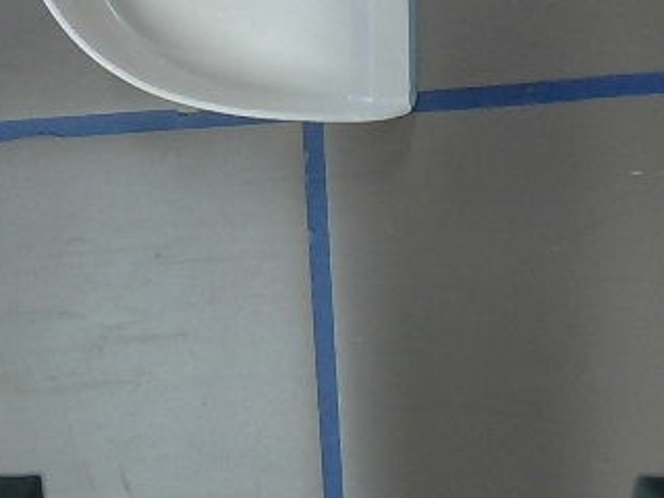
3D distance between the point at (x=459, y=9) and the point at (x=150, y=30):
14.6 centimeters
measured depth of the point at (x=150, y=30):
45.7 centimeters
the point at (x=52, y=301) camera range:
46.3 centimeters
lens-to-point at (x=32, y=399) distance:
46.5 centimeters
sensor-to-point at (x=459, y=9) distance:
45.5 centimeters
camera range to the point at (x=625, y=67):
45.9 centimeters
